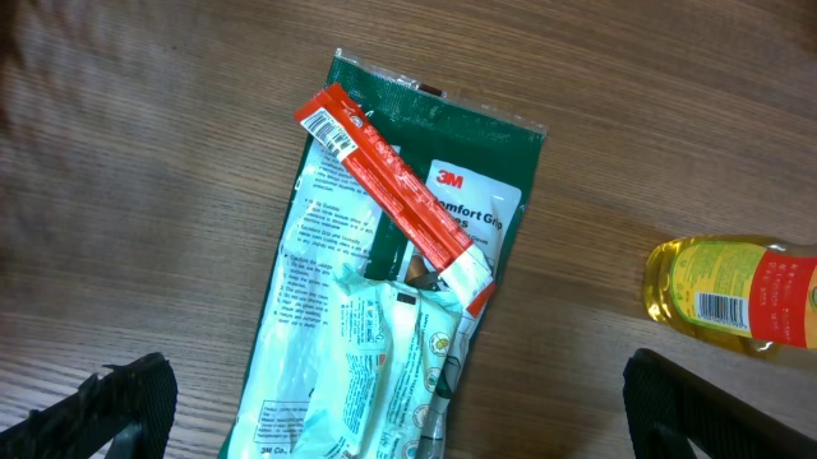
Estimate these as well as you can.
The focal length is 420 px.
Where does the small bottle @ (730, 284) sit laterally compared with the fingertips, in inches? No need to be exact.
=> About 7 inches right.
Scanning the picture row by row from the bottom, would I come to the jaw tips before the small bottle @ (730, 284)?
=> Yes.
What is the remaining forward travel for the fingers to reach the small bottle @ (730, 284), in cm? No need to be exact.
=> 11 centimetres in the pointing direction.
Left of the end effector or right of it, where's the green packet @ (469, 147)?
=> Hmm, right.
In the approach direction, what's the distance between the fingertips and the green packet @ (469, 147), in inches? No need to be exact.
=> Around 7 inches to go.
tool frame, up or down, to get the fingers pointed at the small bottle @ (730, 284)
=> Shift down.
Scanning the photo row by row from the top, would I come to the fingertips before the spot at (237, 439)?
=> Yes.
